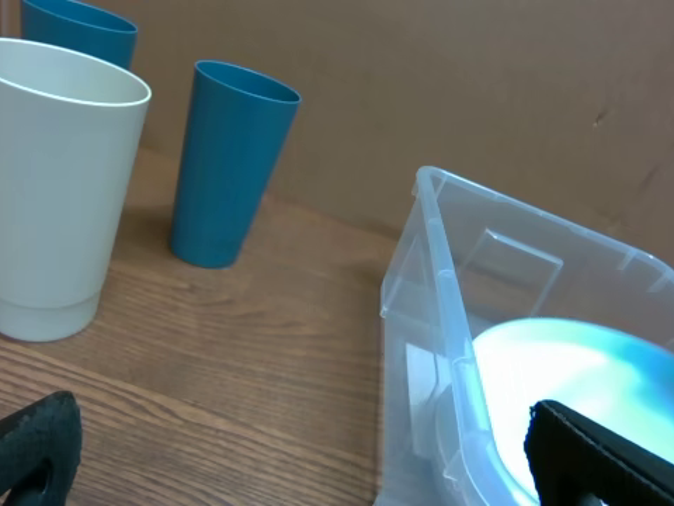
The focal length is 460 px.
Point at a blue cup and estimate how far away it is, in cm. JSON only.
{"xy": [245, 104], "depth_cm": 33.7}
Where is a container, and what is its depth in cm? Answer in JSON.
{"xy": [494, 264], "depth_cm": 49.4}
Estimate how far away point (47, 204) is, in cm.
23.2
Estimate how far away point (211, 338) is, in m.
0.347
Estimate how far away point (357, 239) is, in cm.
58.3
